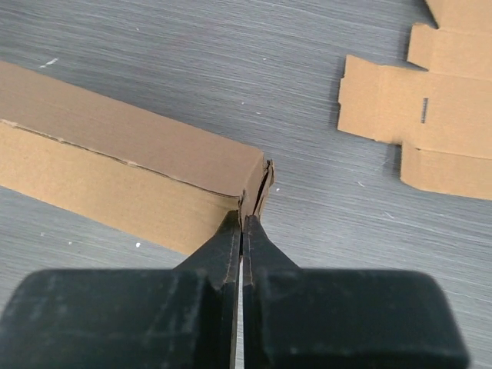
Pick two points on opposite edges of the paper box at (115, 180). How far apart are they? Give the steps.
Physical size ≈ 6.6 cm
Edge pixels: (101, 222), (140, 109)
Size in pixels = √((140 − 101)² + (222 − 109)²) = 120 px
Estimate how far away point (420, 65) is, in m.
0.338
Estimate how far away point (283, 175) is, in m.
0.346
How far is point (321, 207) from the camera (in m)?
0.344
